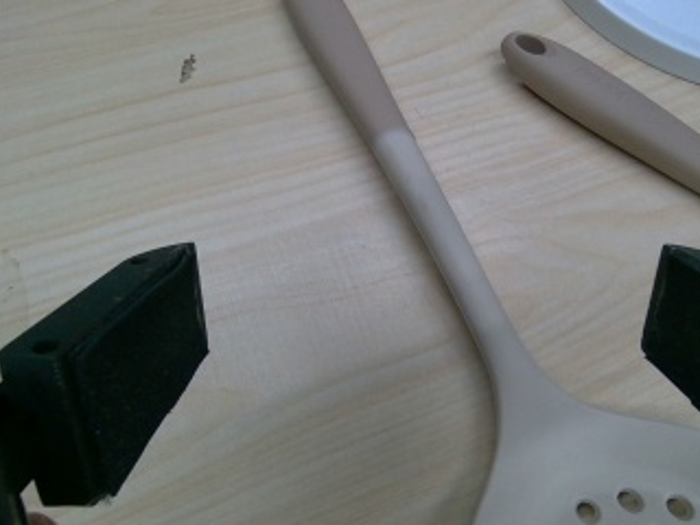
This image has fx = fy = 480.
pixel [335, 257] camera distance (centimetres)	18
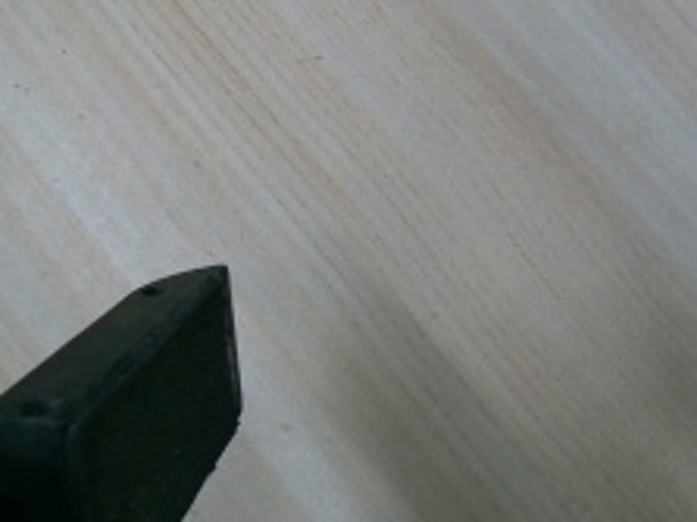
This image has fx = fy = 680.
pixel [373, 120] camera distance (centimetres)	13
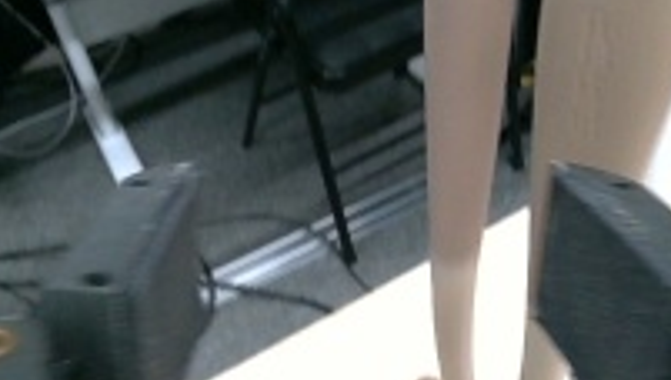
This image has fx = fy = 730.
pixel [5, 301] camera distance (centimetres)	145
